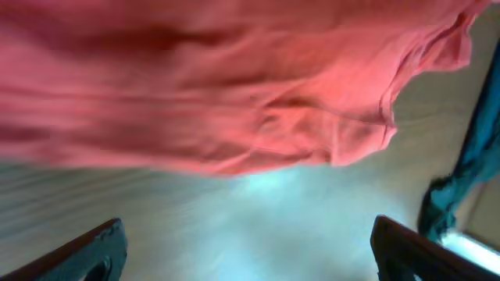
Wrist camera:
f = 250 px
The T-shirt at 221,87: does the gripper go up or down in its camera picture to point straight at it?
Looks like up.
Could you tell me how far to the left or right the T-shirt at 221,87 is from the fingers?
Looks like 16 millimeters to the left.
Quick one: depth of the T-shirt at 221,87?
Looks like 146 millimeters.
